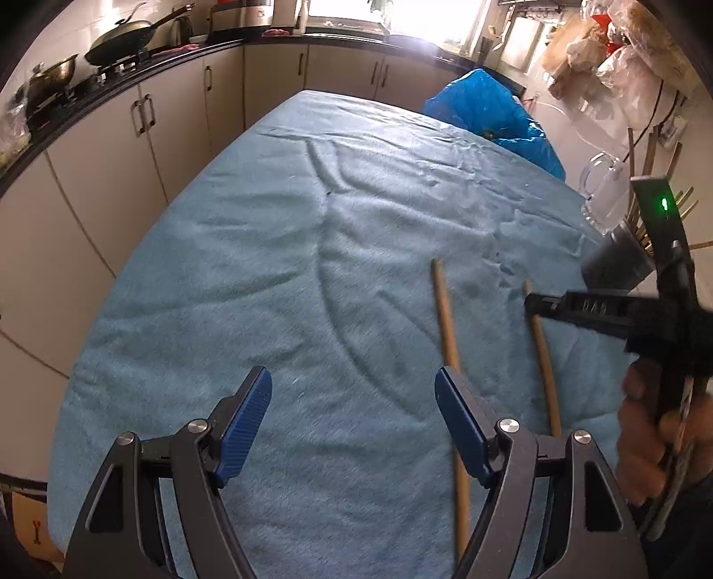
Is the separation between the point at (x=178, y=358) and the camera under 20 centimeters? Answer yes or no.

Yes

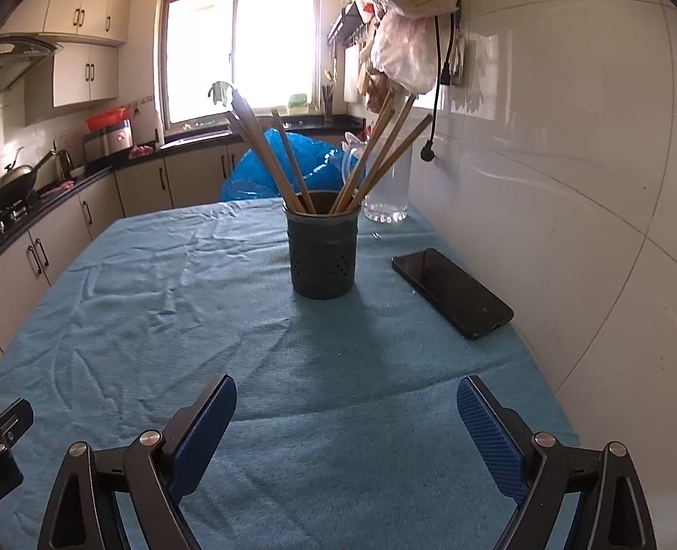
Is the separation between the point at (x=301, y=191) and the camera under 20 centimeters? Answer yes or no.

No

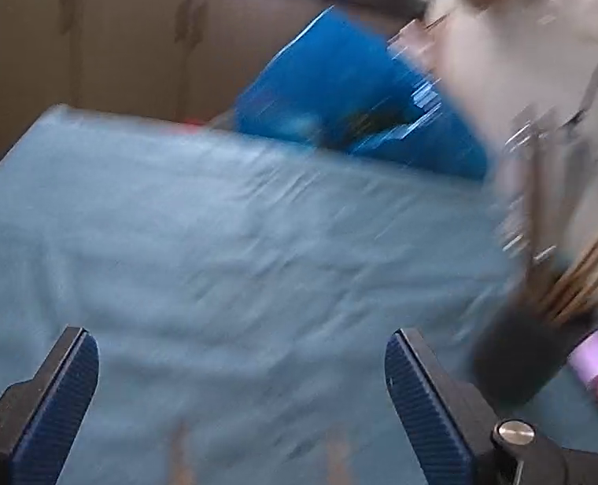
Is the separation between the point at (x=219, y=402) and the camera under 20 centimeters? Answer yes or no.

No

